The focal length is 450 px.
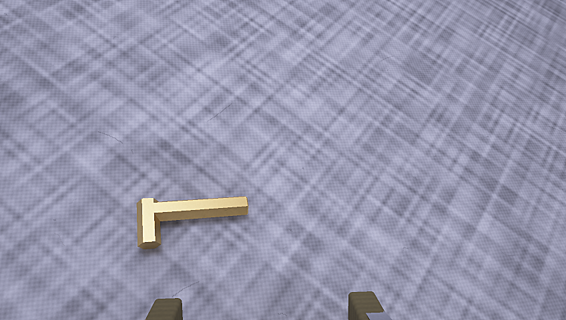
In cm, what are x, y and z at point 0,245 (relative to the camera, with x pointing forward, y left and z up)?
(16.6, 10.4, -3.1)

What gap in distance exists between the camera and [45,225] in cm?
17.3

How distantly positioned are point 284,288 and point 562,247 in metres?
0.143

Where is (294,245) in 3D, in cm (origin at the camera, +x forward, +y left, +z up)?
(19.1, -0.5, -3.6)

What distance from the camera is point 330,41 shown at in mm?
264

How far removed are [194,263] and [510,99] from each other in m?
0.210

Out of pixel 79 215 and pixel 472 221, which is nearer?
pixel 79 215

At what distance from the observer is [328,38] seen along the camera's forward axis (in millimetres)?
265

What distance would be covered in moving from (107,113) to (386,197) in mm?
135

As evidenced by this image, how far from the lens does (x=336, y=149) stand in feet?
0.732

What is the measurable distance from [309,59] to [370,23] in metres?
0.056

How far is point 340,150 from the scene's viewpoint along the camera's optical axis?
0.223 m

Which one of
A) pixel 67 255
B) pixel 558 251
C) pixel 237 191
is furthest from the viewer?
pixel 558 251

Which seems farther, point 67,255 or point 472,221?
point 472,221

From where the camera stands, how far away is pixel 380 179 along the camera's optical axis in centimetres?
21.9

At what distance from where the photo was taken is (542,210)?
23.1cm

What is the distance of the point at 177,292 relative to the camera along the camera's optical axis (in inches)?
6.72

